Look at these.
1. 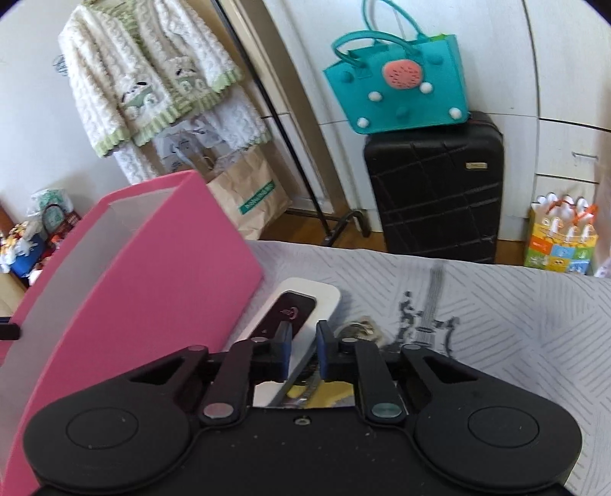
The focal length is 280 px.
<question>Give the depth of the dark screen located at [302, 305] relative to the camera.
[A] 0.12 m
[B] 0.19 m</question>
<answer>B</answer>
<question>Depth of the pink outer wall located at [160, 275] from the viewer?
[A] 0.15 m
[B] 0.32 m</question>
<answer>A</answer>
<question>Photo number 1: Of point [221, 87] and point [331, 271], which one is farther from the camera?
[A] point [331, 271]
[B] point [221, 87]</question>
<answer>B</answer>
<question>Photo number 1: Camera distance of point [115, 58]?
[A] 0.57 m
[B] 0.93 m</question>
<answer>A</answer>
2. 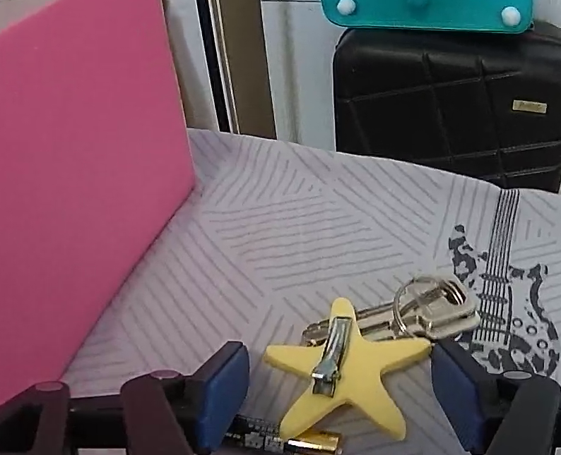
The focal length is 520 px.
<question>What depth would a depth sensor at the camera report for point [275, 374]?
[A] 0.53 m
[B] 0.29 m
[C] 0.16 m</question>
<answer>C</answer>
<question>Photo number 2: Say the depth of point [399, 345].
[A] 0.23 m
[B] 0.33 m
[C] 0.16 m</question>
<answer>C</answer>
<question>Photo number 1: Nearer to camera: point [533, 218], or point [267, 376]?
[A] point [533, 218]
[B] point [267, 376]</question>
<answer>B</answer>
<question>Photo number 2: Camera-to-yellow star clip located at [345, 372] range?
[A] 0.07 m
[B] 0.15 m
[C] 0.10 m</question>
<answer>B</answer>
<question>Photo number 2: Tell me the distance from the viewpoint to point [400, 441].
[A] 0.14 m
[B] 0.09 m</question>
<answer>A</answer>
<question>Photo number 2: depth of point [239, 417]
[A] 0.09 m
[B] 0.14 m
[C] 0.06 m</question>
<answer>B</answer>
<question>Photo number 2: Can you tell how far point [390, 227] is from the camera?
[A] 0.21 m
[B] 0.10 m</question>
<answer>A</answer>
